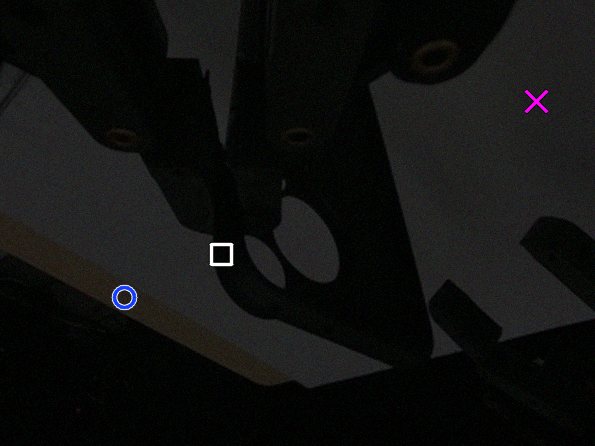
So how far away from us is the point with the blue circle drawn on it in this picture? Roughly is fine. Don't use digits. five hundred twenty-one millimetres
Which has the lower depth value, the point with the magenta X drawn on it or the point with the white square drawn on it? the point with the white square drawn on it
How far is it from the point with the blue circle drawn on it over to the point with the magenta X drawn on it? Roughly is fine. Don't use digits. four hundred ninety-three millimetres
